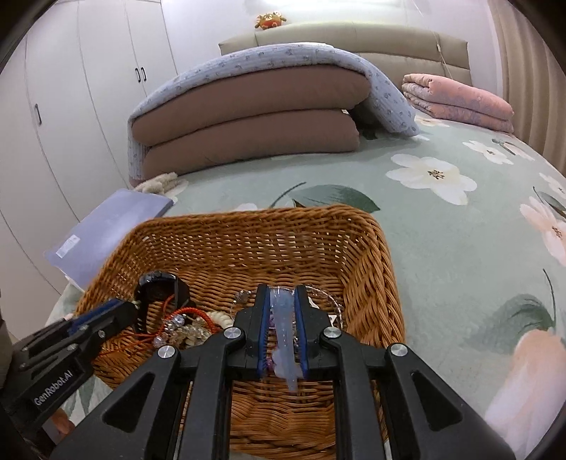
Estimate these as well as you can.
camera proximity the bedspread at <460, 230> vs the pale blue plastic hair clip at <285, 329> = The pale blue plastic hair clip
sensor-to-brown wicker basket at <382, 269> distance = 128 millimeters
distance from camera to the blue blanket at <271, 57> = 351 millimeters
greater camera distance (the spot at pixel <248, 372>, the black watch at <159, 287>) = The black watch at <159, 287>
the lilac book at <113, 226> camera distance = 318 millimeters
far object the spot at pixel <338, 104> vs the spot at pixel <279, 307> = The spot at pixel <338, 104>
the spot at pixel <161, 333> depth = 134 millimeters
